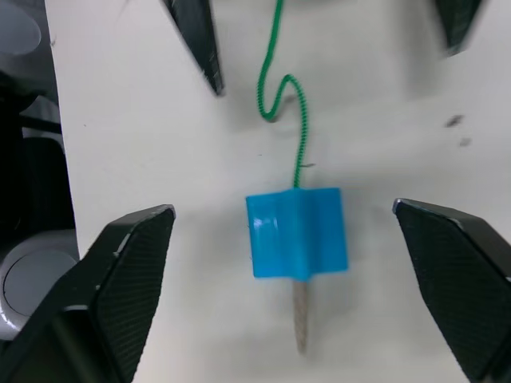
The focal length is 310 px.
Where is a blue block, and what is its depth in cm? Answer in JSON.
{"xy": [295, 223], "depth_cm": 10.4}
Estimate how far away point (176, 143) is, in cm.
13.8
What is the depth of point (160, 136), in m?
0.139
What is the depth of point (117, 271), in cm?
6.3
